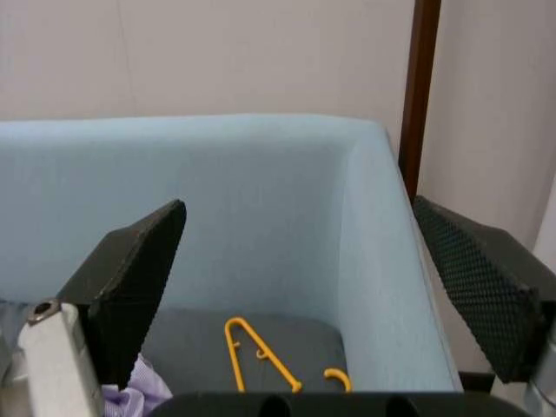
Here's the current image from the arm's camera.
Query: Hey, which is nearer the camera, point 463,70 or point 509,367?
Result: point 509,367
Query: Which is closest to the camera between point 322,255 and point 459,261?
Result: point 459,261
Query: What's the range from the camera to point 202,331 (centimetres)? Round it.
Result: 67cm
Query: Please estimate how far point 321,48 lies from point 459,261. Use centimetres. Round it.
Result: 68cm
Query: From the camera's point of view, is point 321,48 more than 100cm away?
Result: nope
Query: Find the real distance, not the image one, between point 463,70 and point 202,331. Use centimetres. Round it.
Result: 76cm
